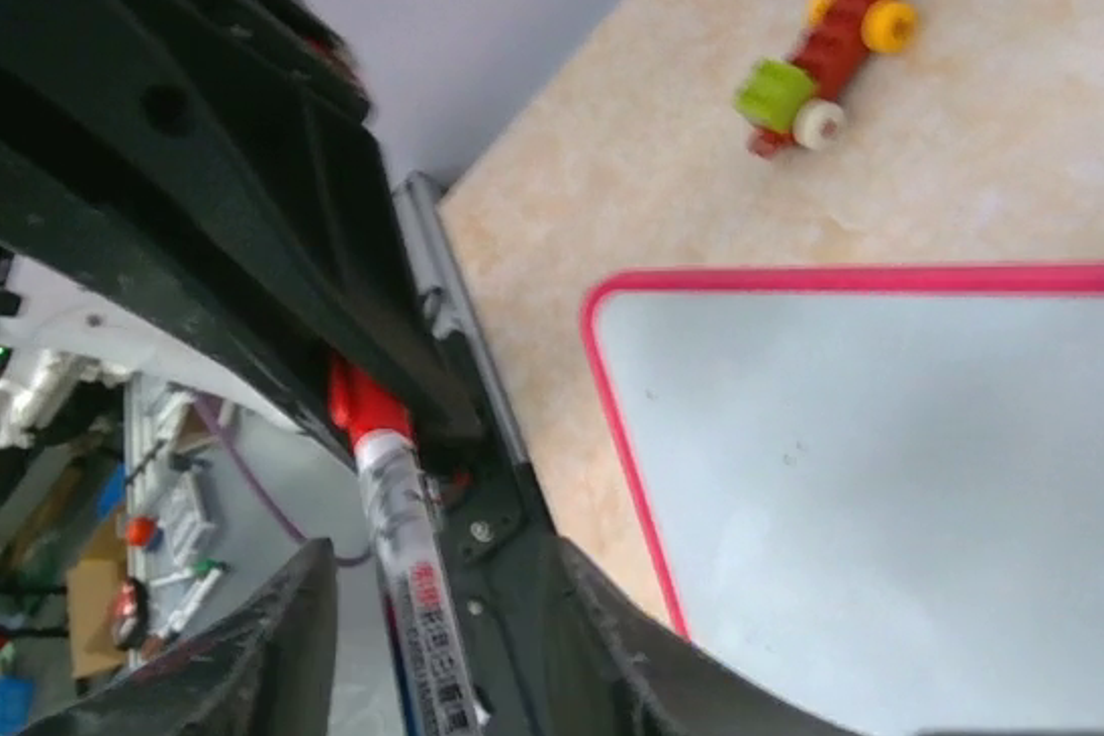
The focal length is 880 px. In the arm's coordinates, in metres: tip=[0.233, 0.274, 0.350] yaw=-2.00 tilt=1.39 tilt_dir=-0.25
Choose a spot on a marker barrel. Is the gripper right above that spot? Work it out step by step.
Marker barrel: pixel (427, 617)
Where the gripper would land: (442, 551)
Gap right in the image ~ 0.012 m
Gap up in the image ~ -0.016 m
Image right, in the arm's axes = (cos(yaw), sin(yaw)) = (cos(-2.00), sin(-2.00)) = (-0.416, -0.909)
Image up, in the arm's axes = (-sin(yaw), cos(yaw)) = (0.909, -0.416)
Move = gap right * image right + gap up * image up = 0.012 * (-0.416, -0.909) + (-0.016) * (0.909, -0.416) = (-0.020, -0.004) m
New position = tip + move = (0.233, 0.274) + (-0.020, -0.004) = (0.213, 0.270) m
Length of the move = sqrt((-0.020)**2 + (-0.004)**2) = 0.02040 m
Lined up (within 0.02 m)? 0.02040 >= 0.02, so no
